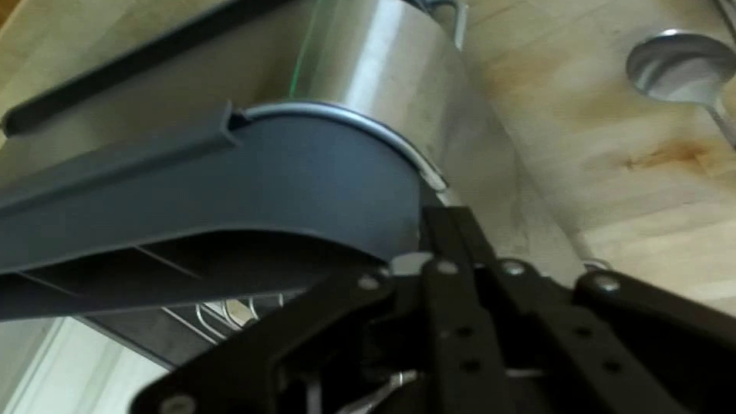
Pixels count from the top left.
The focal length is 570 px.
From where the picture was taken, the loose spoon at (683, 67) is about 258 mm away.
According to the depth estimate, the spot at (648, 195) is 358 mm from the camera.
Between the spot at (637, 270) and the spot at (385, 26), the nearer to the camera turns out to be the spot at (385, 26).
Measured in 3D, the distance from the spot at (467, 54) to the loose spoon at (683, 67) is 98 mm.
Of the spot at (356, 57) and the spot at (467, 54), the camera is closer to the spot at (356, 57).
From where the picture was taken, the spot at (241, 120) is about 178 mm away.
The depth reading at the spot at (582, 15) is 266 mm.
